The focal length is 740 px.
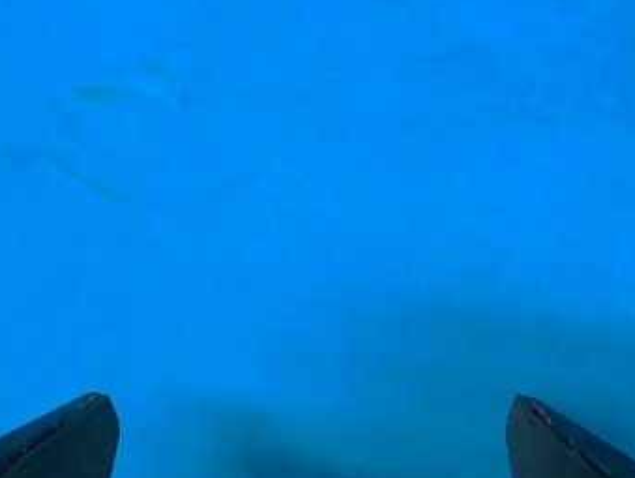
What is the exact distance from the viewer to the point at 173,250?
196mm

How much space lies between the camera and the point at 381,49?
181 mm

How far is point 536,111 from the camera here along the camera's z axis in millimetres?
173

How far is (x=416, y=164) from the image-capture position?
0.18 m

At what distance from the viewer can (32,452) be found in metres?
0.11

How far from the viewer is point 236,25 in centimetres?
19.0

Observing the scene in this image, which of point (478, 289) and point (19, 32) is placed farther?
point (19, 32)

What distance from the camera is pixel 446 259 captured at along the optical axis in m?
0.18

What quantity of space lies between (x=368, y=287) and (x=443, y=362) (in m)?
0.03

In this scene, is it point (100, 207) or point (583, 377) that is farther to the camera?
point (100, 207)

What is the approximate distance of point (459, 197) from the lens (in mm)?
178

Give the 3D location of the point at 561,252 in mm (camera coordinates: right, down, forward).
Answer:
(58, 3, 173)

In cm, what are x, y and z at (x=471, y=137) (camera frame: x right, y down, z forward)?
(3.6, -2.4, 17.7)

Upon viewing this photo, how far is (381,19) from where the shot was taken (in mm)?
181

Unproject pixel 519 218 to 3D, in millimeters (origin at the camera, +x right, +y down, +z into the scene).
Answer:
(48, -5, 175)

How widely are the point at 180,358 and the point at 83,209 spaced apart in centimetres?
4.8

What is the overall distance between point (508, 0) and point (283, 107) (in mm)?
58

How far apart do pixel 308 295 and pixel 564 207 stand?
0.07 meters

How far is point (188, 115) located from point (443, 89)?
0.07 metres

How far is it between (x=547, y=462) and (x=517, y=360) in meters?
0.06
